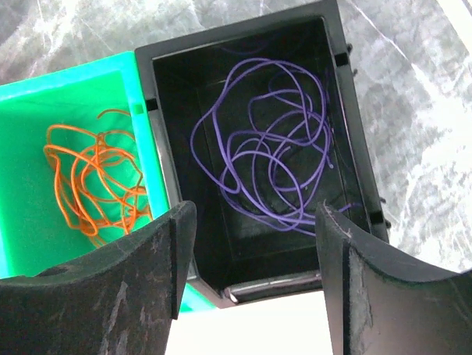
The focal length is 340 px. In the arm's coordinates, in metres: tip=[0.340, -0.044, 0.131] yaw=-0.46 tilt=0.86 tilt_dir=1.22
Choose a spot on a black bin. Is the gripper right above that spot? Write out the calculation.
Black bin: pixel (256, 263)
Going straight down, the gripper lands at: (280, 191)
Offset right in the image ≈ -0.018 m
Offset up in the image ≈ -0.056 m
Image right, in the arm's axes = (cos(yaw), sin(yaw)) = (cos(-0.46), sin(-0.46)) = (0.896, -0.444)
Image up, in the arm's axes = (-sin(yaw), cos(yaw)) = (0.444, 0.896)
Move = offset right · image right + offset up · image up = -0.018 · (0.896, -0.444) + (-0.056) · (0.444, 0.896) = (-0.041, -0.042) m
Target = tip + move = (0.340, -0.044) + (-0.041, -0.042) = (0.299, -0.086) m
Length of the move = √((-0.041)² + (-0.042)²) = 0.059 m
Lined up (within 0.02 m)? 0.059 ≥ 0.02, so no
